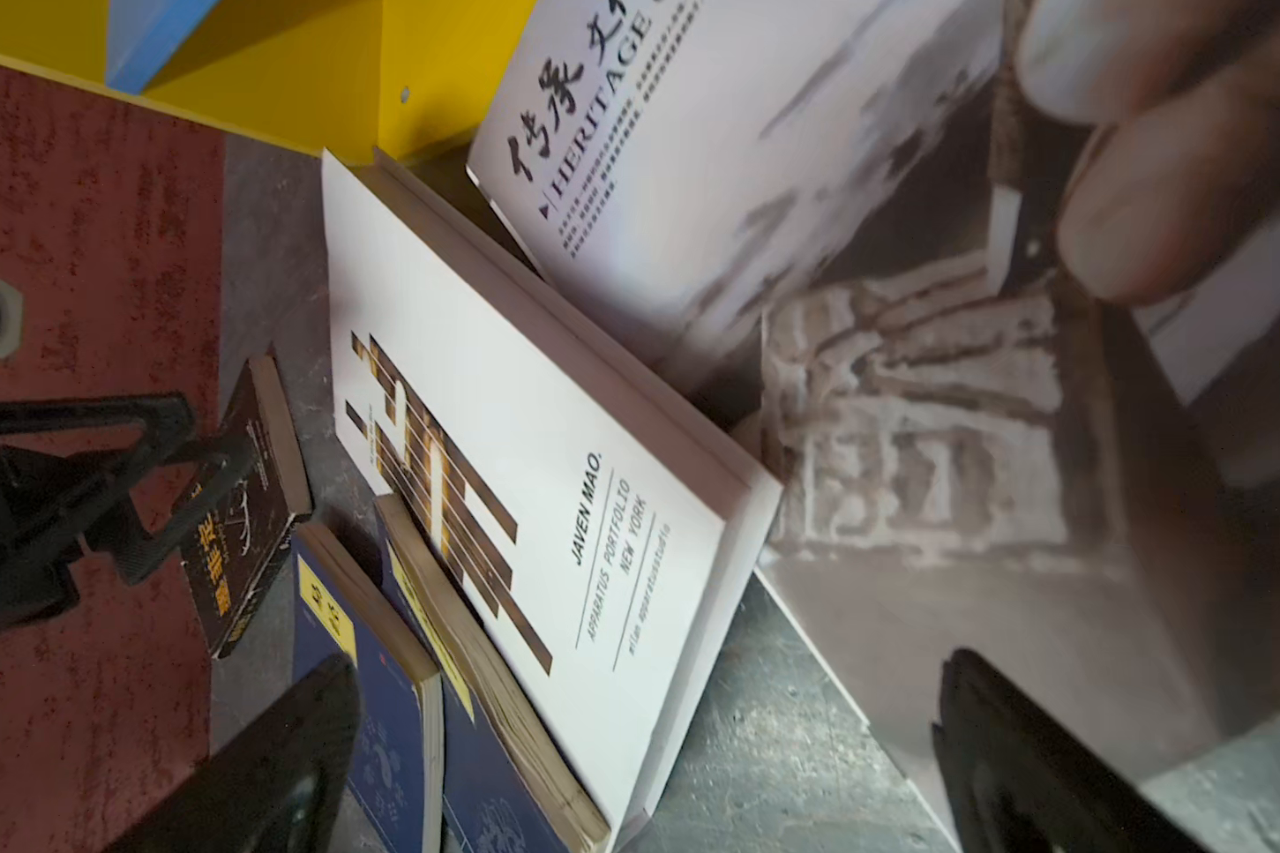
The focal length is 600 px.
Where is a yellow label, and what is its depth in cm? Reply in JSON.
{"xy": [407, 582], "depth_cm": 31.0}
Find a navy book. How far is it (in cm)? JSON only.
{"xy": [348, 619], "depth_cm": 35.5}
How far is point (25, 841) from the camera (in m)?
0.496
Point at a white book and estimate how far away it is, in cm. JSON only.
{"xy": [595, 509], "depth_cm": 18.0}
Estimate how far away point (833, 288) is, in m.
0.156
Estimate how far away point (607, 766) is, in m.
0.210
